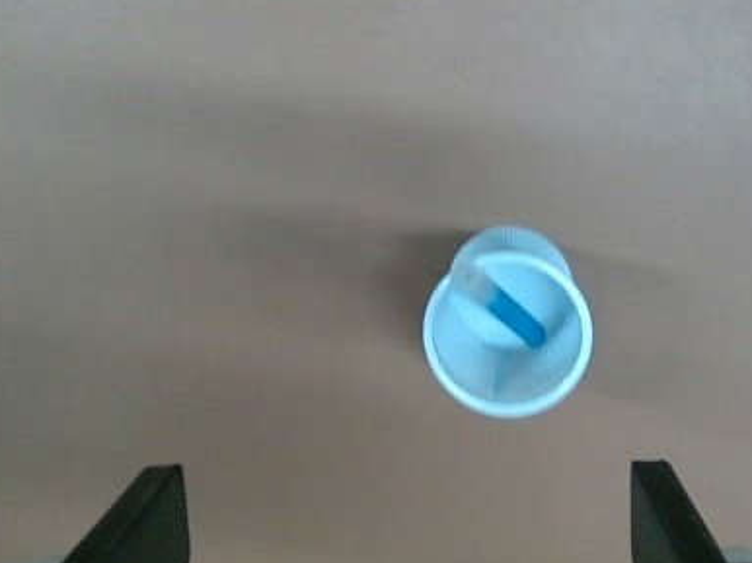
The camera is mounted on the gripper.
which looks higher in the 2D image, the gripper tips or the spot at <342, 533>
The gripper tips
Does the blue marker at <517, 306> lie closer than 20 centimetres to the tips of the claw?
No
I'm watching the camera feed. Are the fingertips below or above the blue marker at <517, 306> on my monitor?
Below
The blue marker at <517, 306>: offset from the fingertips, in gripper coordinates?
Right 5.1 centimetres; down 4.4 centimetres; forward 31.2 centimetres
